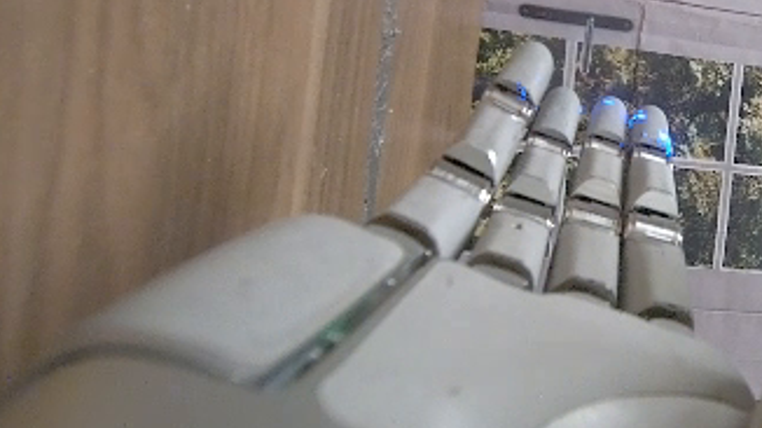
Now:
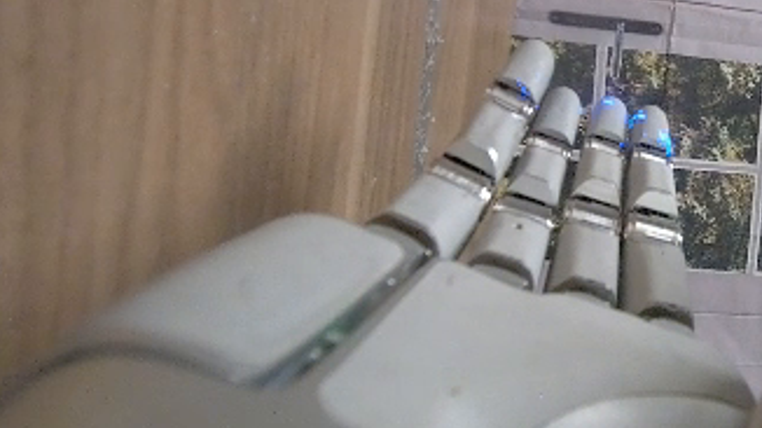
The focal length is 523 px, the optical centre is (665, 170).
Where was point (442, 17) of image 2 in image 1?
[402, 8]
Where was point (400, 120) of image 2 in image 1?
[354, 111]
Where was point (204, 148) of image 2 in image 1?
[133, 136]
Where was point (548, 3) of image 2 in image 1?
out of view
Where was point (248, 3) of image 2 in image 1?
out of view
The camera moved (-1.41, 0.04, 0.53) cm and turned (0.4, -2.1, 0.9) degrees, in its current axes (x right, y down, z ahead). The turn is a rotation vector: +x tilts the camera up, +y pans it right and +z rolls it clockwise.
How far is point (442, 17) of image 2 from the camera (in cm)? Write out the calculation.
In image 1: (402, 8)
Lens distortion: small, but non-square pixels can throw off triangulation
Depth: about 33.6 cm
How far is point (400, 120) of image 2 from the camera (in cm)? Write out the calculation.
In image 1: (354, 111)
Lens distortion: small
Corrected for the turn = (354, 111) rotated by (-0.4, 2.1, -0.9) degrees = (379, 121)
Parallax in x = 379 - 400 = -21 px
Pixels from centre = 379 - 665 = -286 px
Depth = (focal length * move right - pixels from centre * move ahead) / parallax = (523 * (-1.41) - (-286) * 0.53) / (-21) = (-737.43 - (-151.58)) / (-21) = -585.85 / (-21) = 27.9 cm
